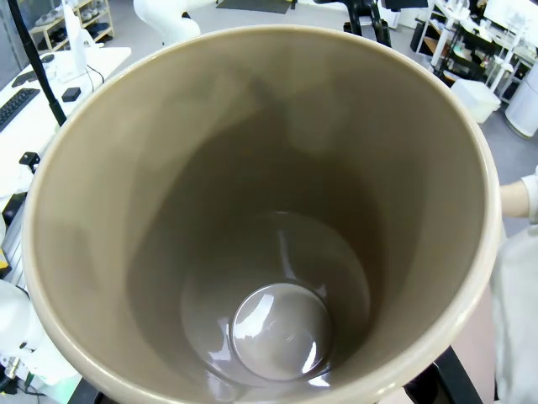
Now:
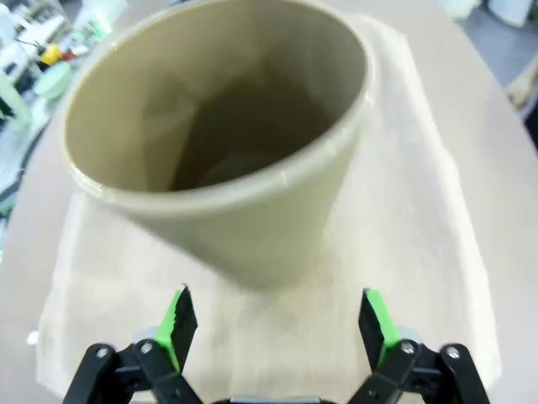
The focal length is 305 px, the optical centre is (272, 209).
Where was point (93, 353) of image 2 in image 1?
on the gripper
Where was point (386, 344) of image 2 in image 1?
out of view
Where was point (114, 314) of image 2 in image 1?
out of view
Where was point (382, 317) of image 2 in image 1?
out of view
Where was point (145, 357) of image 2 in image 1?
on the gripper
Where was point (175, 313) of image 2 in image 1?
out of view
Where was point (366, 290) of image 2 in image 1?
out of view
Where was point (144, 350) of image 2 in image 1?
out of view
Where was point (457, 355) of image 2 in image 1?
out of view
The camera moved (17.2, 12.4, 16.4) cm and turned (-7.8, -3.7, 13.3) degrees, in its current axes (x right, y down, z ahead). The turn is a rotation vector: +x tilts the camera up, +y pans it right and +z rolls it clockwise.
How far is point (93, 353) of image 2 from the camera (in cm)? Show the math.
In image 1: it moves with the camera, so can't triangulate
Depth ≈ 8.2 cm
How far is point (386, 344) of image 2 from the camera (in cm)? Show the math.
In image 1: out of view, so can't triangulate
Depth ≈ 9.2 cm
